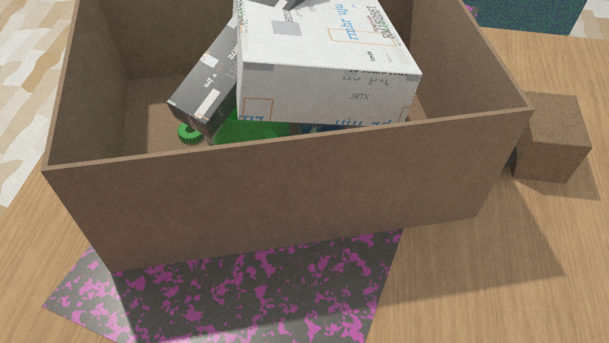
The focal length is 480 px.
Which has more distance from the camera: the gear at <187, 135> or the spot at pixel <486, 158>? The gear at <187, 135>.
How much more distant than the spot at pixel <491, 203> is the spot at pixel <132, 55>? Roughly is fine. 9 cm.
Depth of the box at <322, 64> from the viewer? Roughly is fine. 40 cm.
